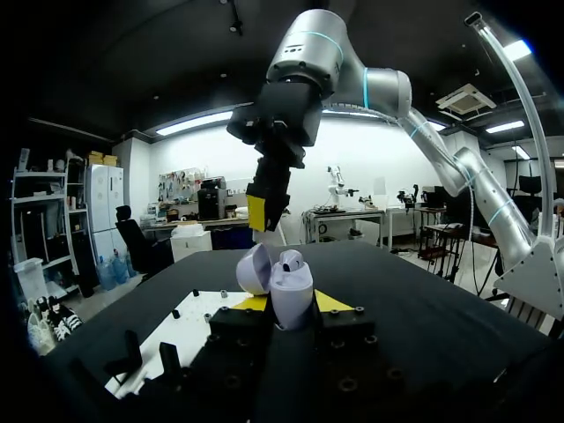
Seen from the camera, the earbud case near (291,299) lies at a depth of 98 millimetres.
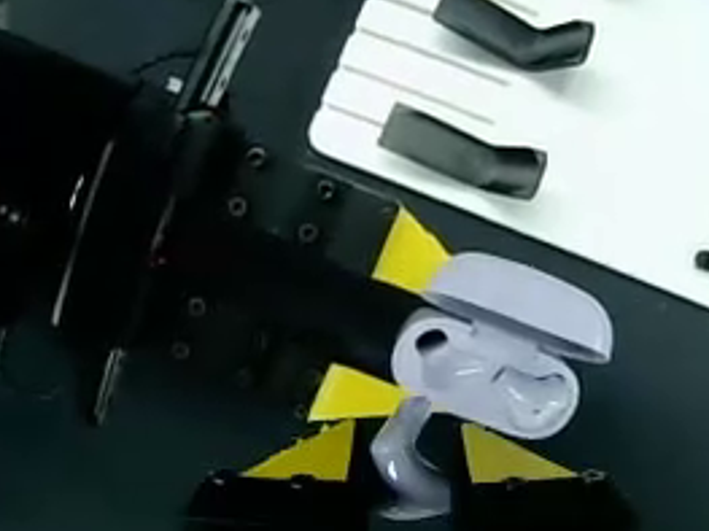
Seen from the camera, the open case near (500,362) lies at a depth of 138 millimetres.
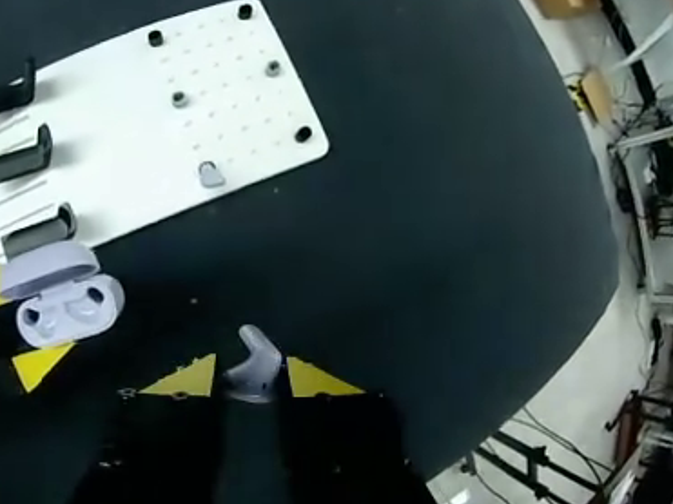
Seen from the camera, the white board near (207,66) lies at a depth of 265 millimetres.
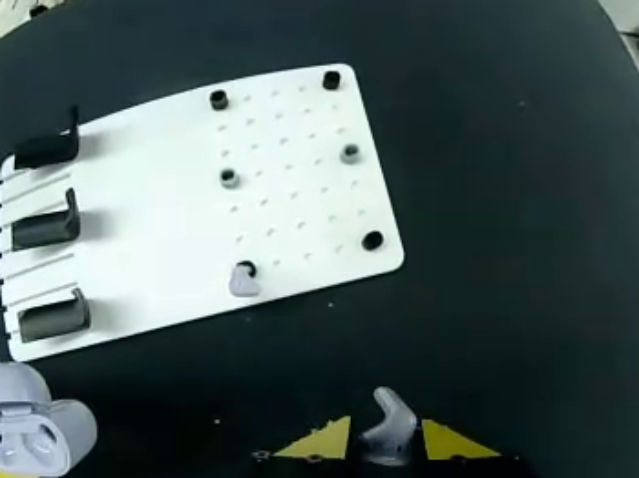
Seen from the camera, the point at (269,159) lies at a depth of 251 millimetres.
